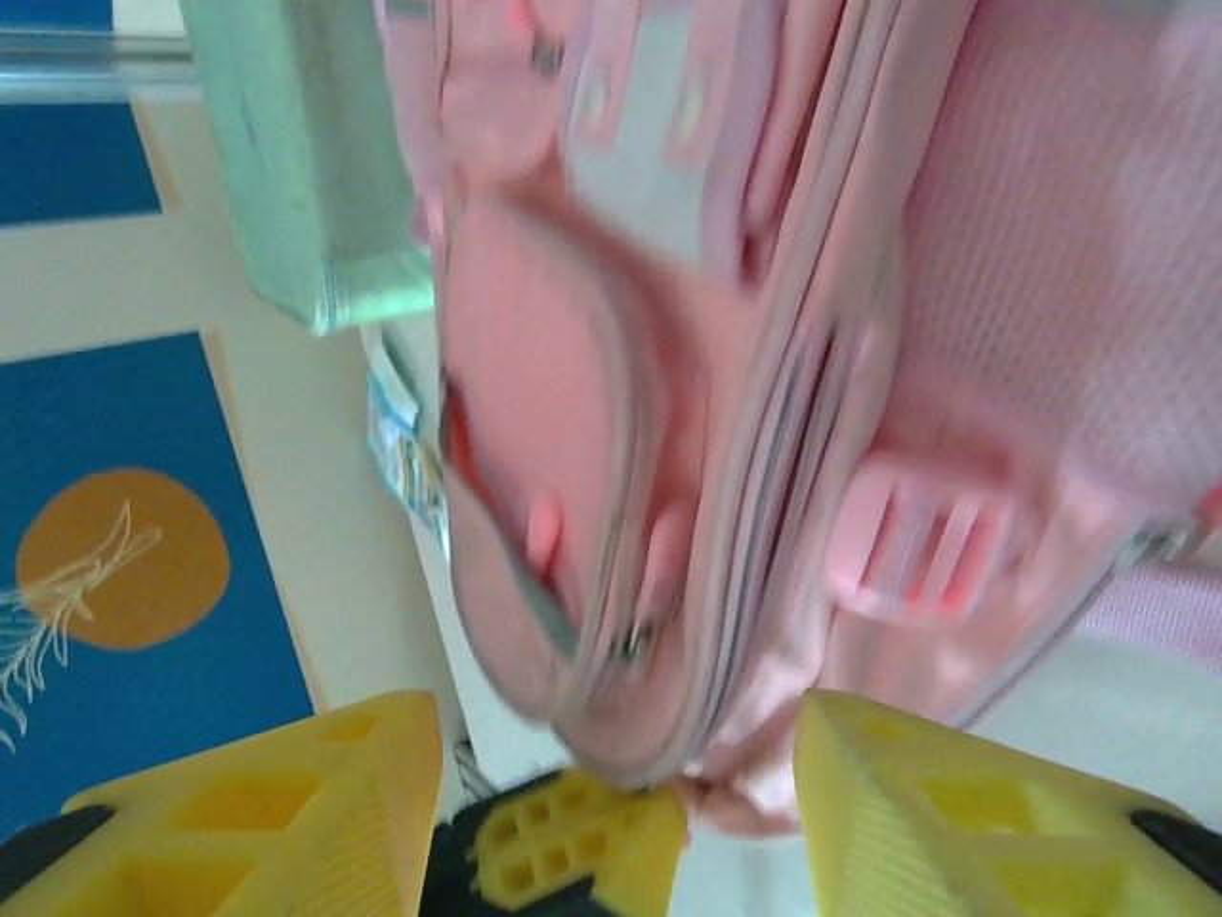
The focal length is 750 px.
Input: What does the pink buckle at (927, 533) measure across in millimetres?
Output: ~35 mm
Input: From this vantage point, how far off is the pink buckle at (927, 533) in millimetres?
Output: ~150 mm
